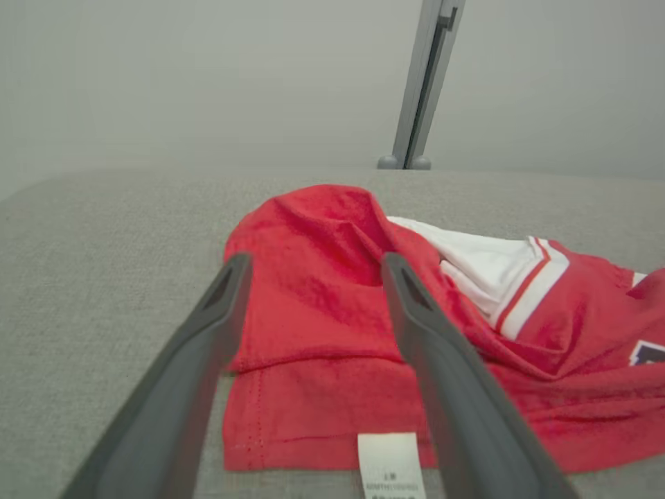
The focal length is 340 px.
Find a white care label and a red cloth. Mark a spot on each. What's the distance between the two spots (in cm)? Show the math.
White care label: pixel (387, 449), depth: about 15.2 cm
Red cloth: pixel (325, 383), depth: about 16.6 cm
Difference across the image: about 3.7 cm
Depth difference = 16.6 - 15.2 = 1.4 cm
Total distance = sqrt(difference across the image^2 + depth difference^2) = sqrt(3.7^2 + 1.4^2) = 4.0 cm
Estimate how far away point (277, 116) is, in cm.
65.8
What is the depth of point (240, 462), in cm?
15.0
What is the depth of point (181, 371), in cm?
6.5
